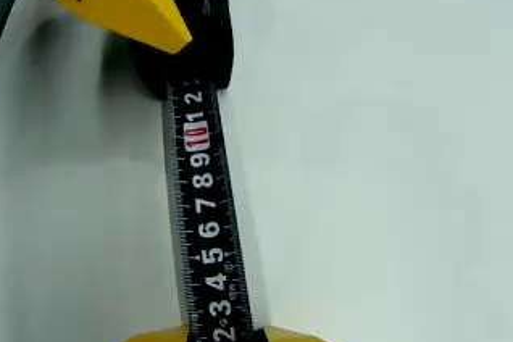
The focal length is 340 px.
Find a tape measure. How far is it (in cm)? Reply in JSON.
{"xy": [208, 250], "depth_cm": 12.6}
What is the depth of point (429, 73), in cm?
16.3
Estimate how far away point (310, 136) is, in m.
0.15
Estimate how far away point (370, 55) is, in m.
0.17
